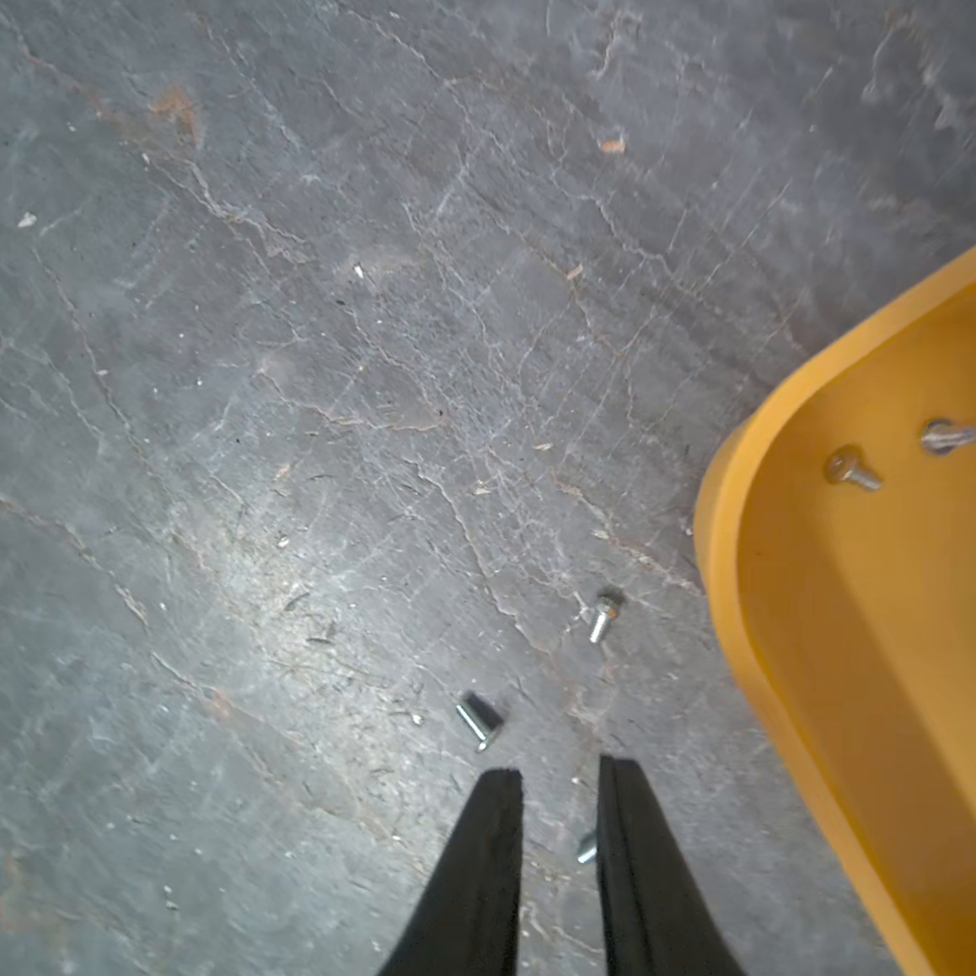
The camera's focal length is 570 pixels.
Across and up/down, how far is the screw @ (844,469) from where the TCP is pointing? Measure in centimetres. That's 9.2cm to the right and 1.1cm up.
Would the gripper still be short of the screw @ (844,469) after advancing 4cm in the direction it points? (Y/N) Y
